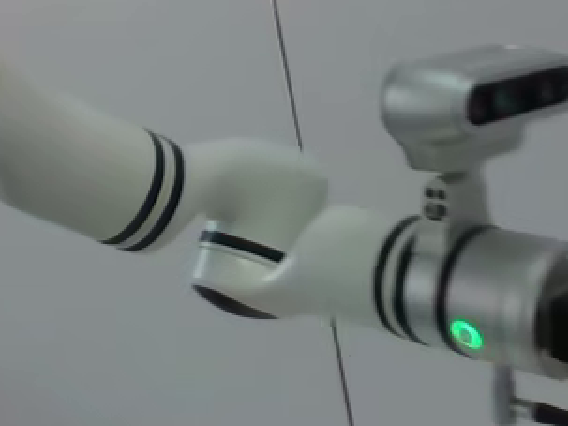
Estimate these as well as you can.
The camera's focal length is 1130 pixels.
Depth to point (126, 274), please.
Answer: 81.2 cm
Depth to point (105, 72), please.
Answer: 81.2 cm
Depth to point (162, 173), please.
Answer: 50.5 cm
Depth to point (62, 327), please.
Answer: 80.5 cm
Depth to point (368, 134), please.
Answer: 83.4 cm
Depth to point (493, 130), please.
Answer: 46.2 cm
